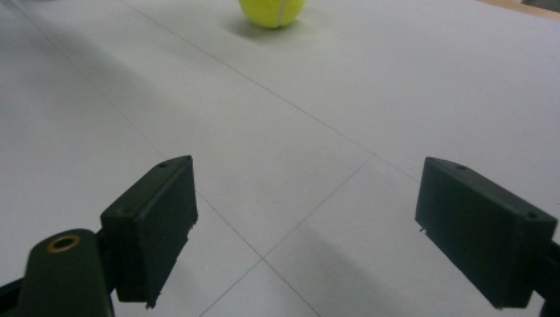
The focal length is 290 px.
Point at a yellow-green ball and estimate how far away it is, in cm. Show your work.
Pixel: (271, 13)
Opposite edges: (245, 13), (299, 13)
Apparent span = 299 - 245 = 54 px
Real span ≈ 5.0 cm
Depth = focal length * real span / apparent span = 290 * 5.0 / 54 = 26.9 cm
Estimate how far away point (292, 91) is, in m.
0.21
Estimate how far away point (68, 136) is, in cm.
18.3
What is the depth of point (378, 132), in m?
0.19
